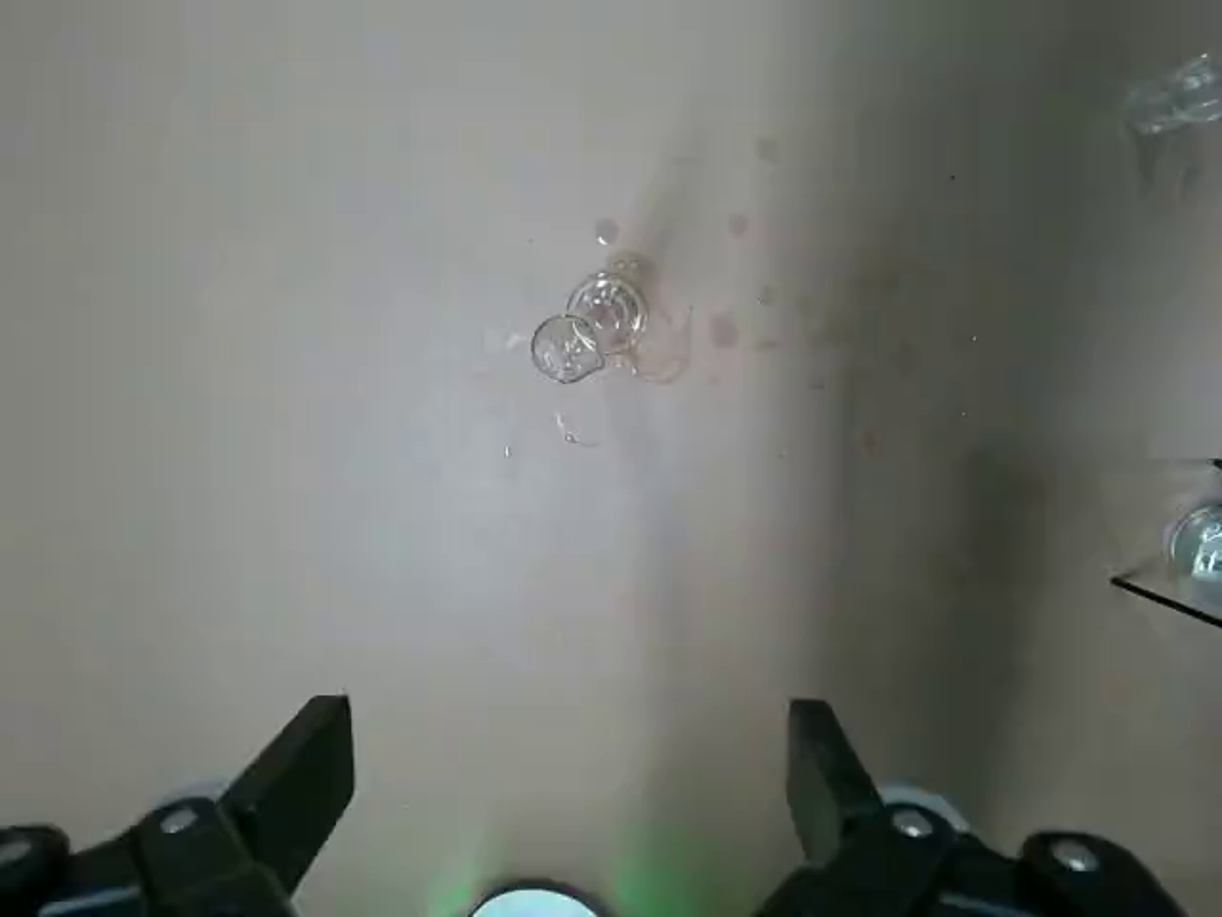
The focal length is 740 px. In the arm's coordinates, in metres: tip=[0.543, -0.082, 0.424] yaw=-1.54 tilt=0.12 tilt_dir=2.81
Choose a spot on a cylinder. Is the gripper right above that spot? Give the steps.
Cylinder: at (585, 335)
Spot straight below the gripper: (636, 402)
Offset right in the image ~ -0.038 m
Offset up in the image ~ 0.052 m
Image right, in the arm's axes = (cos(yaw), sin(yaw)) = (cos(-1.54), sin(-1.54)) = (0.031, -1.000)
Image up, in the arm's axes = (-sin(yaw), cos(yaw)) = (1.000, 0.031)
Move = offset right * image right + offset up * image up = -0.038 * (0.031, -1.000) + 0.052 * (1.000, 0.031) = (0.051, 0.040) m
New position = tip + move = (0.543, -0.082) + (0.051, 0.040) = (0.594, -0.042) m
Length of the move = sqrt(0.051**2 + 0.040**2) = 0.065 m
Lined up (within 0.02 m)? 0.065 >= 0.02, so no
